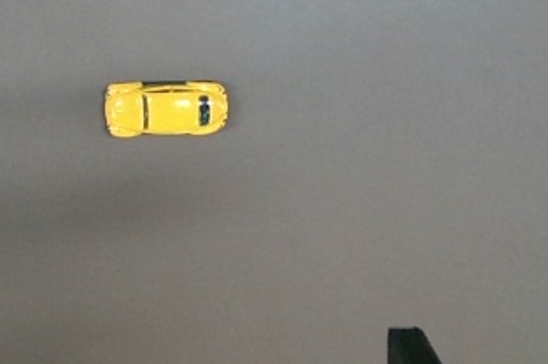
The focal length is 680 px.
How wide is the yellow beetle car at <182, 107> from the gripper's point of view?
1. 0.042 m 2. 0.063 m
1. 0.042 m
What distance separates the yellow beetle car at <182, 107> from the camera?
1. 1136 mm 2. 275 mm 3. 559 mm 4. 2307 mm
3. 559 mm
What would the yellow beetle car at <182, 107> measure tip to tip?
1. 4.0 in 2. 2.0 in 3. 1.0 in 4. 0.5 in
1. 4.0 in
